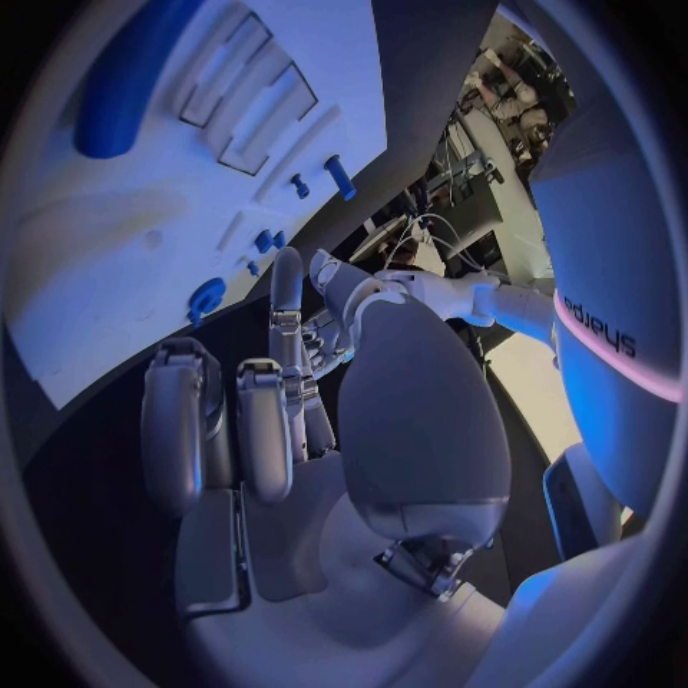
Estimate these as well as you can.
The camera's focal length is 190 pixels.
[request] I want to know how far the point at (334, 142) is from the camera.
[reply] 16.4 centimetres
[request] I want to know how far the point at (225, 185) is from the camera.
[reply] 12.8 centimetres
[request] I want to know how far the point at (467, 172) is from the camera.
[reply] 104.9 centimetres
[request] I want to know how far the point at (188, 168) is from the camera.
[reply] 8.7 centimetres
[request] I want to know how far the point at (394, 184) is from the camera.
[reply] 46.6 centimetres
